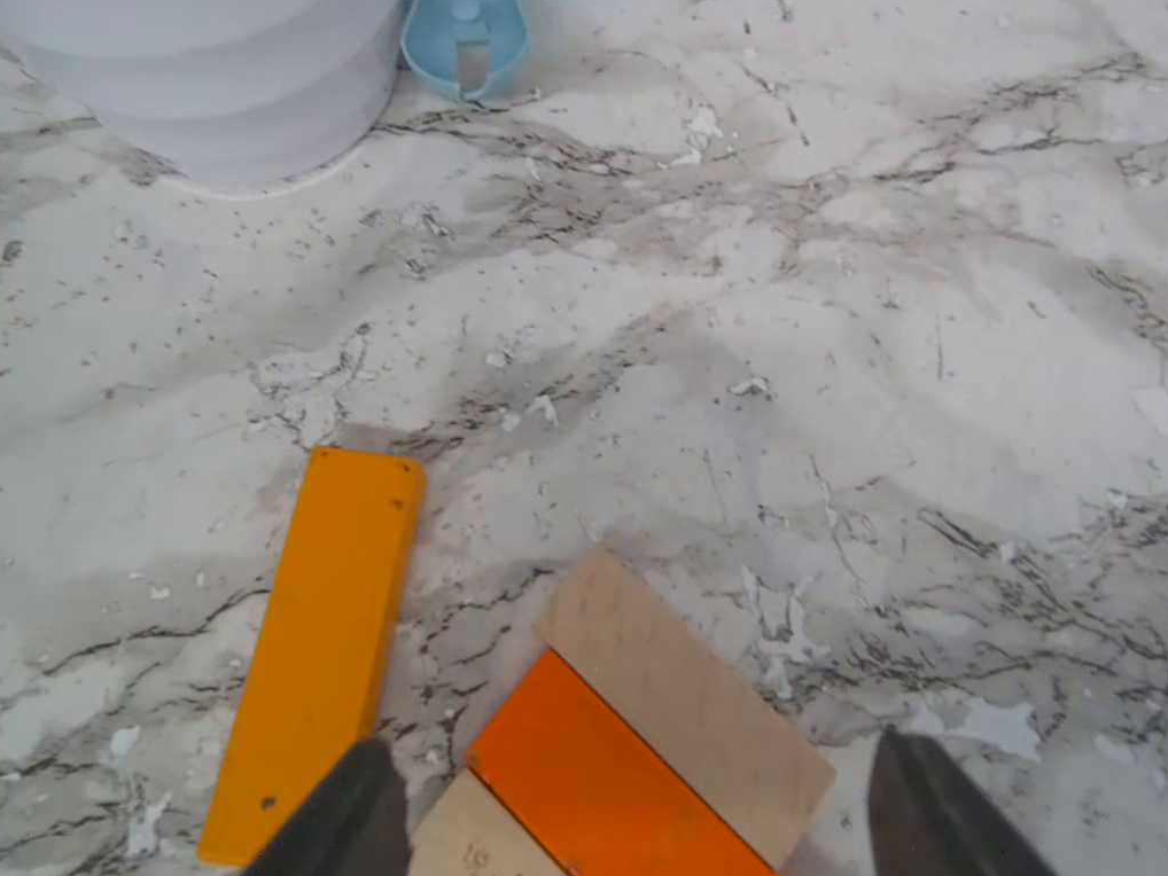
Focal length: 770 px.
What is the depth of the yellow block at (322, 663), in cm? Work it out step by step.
True size: about 3.0 cm
Edges: (257, 645), (381, 681)
Size in pixels = sqrt((381 - 257)^2 + (681 - 645)^2) = 129 px
Depth = focal length * true size / size in pixels = 770 * 3.0 / 129 = 17.9 cm
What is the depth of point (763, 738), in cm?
18.3
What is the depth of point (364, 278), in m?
0.236
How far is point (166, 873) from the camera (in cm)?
17.5
